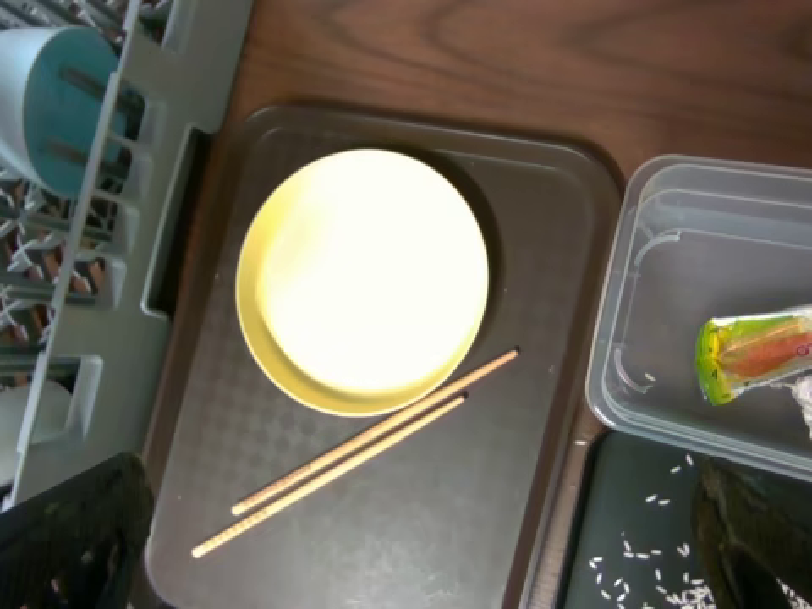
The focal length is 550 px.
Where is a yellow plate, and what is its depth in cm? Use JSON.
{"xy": [361, 273], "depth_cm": 40.2}
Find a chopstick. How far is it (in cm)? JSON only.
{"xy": [330, 457], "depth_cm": 39.6}
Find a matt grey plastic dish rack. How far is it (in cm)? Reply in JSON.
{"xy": [102, 339], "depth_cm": 38.4}
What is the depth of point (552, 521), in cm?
35.0
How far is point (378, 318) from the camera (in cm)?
39.6
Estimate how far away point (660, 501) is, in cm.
33.7
